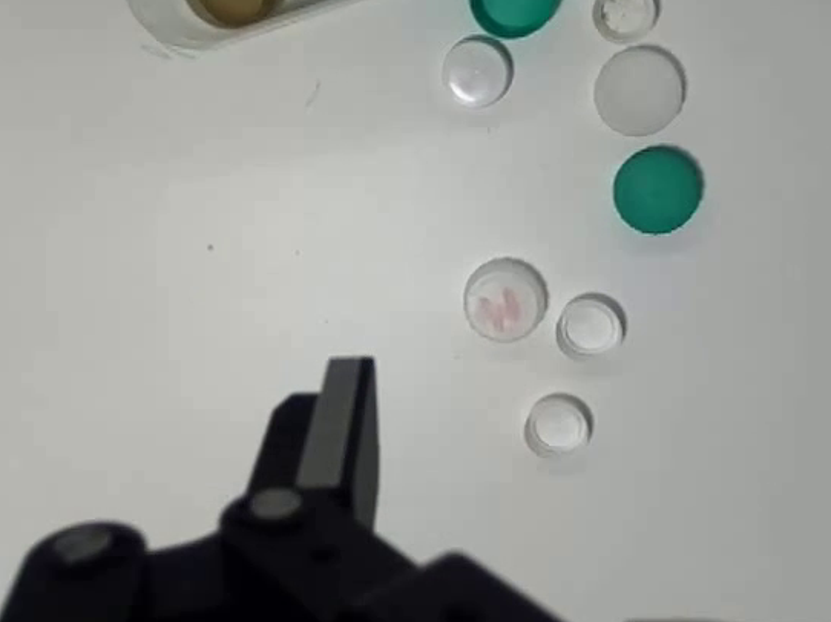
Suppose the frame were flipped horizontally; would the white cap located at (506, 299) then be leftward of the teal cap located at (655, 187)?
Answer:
No.
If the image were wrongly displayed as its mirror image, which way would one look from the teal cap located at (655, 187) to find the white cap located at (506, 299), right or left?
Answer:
Right.
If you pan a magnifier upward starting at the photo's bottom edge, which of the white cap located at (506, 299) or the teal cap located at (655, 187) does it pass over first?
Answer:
The white cap.
